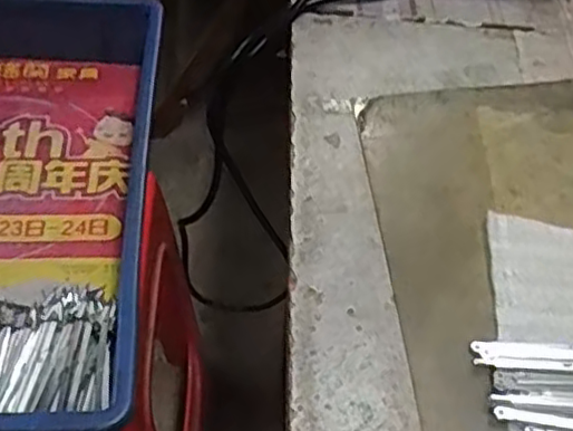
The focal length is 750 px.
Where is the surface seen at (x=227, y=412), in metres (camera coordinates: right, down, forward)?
(-0.079, 0.266, 1.004)

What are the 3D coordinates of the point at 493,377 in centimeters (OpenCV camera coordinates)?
(9.9, 7.8, 35.5)

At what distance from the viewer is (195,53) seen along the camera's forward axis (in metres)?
1.124

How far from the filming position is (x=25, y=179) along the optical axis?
61.9cm

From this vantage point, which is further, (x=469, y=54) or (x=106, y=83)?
(x=106, y=83)

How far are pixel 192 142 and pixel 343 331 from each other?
0.884 meters

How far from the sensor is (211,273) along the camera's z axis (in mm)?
1094

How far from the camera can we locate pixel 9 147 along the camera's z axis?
2.079 ft

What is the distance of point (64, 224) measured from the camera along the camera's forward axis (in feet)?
1.957

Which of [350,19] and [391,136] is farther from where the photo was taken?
[350,19]

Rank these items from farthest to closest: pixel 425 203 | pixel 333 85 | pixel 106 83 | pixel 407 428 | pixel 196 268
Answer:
pixel 196 268, pixel 106 83, pixel 333 85, pixel 425 203, pixel 407 428

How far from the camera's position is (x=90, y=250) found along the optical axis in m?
0.588

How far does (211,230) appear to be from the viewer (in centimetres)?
104.4

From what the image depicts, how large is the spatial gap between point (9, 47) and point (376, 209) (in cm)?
50.0

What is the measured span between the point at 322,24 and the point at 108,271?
245mm

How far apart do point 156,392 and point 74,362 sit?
53.8cm

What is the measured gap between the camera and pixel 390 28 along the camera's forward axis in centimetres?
51.7

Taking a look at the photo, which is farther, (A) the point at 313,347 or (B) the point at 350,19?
(B) the point at 350,19

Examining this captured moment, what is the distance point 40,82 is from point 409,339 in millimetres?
460

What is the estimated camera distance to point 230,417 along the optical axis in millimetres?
1000

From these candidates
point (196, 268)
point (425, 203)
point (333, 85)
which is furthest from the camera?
point (196, 268)

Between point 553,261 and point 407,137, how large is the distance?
0.115m

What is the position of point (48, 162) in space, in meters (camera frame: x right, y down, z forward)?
(-0.201, -0.044, 0.635)
